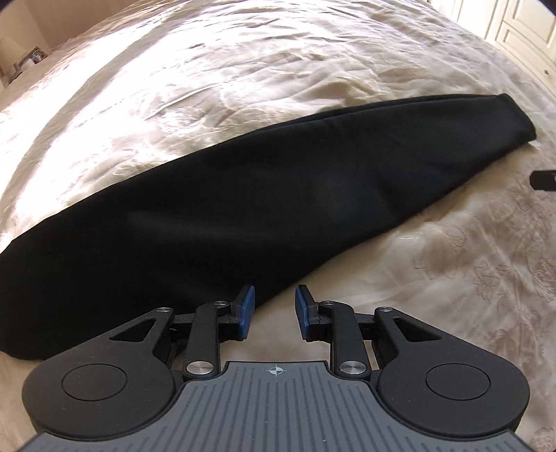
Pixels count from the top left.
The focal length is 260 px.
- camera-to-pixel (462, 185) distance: 206 millimetres
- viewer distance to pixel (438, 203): 202 millimetres
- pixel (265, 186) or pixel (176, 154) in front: Pixel (265, 186)
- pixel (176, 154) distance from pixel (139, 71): 278 millimetres
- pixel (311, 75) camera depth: 288 millimetres
